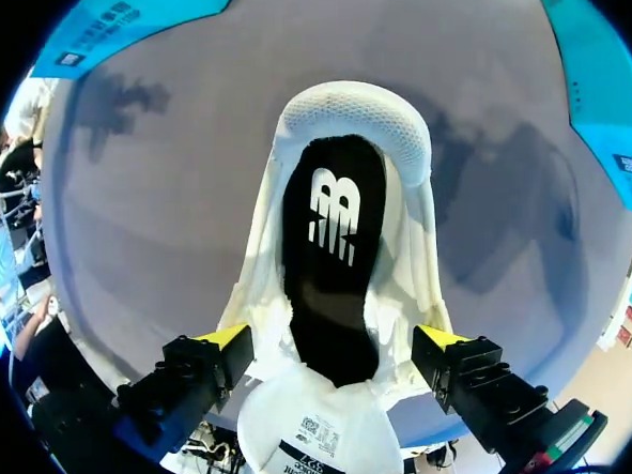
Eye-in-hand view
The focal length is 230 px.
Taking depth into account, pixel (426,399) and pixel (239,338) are twelve inches apart.
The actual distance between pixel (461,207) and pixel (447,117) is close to three inches.
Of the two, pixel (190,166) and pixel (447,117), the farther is pixel (190,166).
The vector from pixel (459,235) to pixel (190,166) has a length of nine inches.
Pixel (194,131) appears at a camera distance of six inches.
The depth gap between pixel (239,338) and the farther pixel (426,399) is five inches.
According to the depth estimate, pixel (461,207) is six inches from the camera.
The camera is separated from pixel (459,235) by seven inches.
